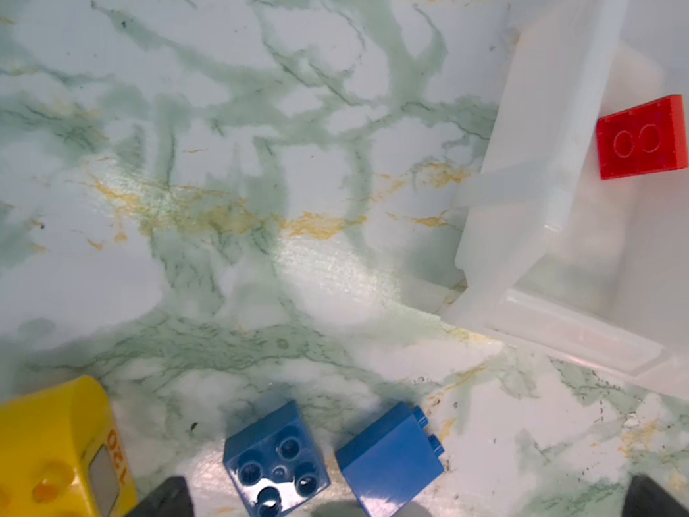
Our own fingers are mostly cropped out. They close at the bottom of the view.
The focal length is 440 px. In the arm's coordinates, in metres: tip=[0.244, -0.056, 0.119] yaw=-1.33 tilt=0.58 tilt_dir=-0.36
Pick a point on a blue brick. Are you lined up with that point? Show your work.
Blue brick: pixel (274, 462)
Where the gripper would land: (312, 368)
Gap right in the image ~ -0.018 m
Gap up in the image ~ -0.028 m
Image right, in the arm's axes = (cos(yaw), sin(yaw)) = (cos(-1.33), sin(-1.33)) = (0.238, -0.971)
Image up, in the arm's axes = (-sin(yaw), cos(yaw)) = (0.971, 0.238)
Move = gap right * image right + gap up * image up = -0.018 * (0.238, -0.971) + (-0.028) * (0.971, 0.238) = (-0.031, 0.011) m
Target = tip + move = (0.244, -0.056) + (-0.031, 0.011) = (0.213, -0.045) m
Length of the move = sqrt((-0.031)**2 + 0.011**2) = 0.033 m
Lined up (within 0.02 m)? 0.033 >= 0.02, so no
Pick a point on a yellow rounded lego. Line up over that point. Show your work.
Yellow rounded lego: pixel (42, 486)
Where the gripper would land: (312, 368)
Gap right in the image ~ -0.087 m
Gap up in the image ~ -0.017 m
Image right, in the arm's axes = (cos(yaw), sin(yaw)) = (cos(-1.33), sin(-1.33)) = (0.238, -0.971)
Image up, in the arm's axes = (-sin(yaw), cos(yaw)) = (0.971, 0.238)
Move = gap right * image right + gap up * image up = -0.087 * (0.238, -0.971) + (-0.017) * (0.971, 0.238) = (-0.037, 0.080) m
Target = tip + move = (0.244, -0.056) + (-0.037, 0.080) = (0.207, 0.024) m
Length of the move = sqrt((-0.037)**2 + 0.080**2) = 0.088 m
Lined up to begin with (within 0.02 m)? 0.088 >= 0.02, so no
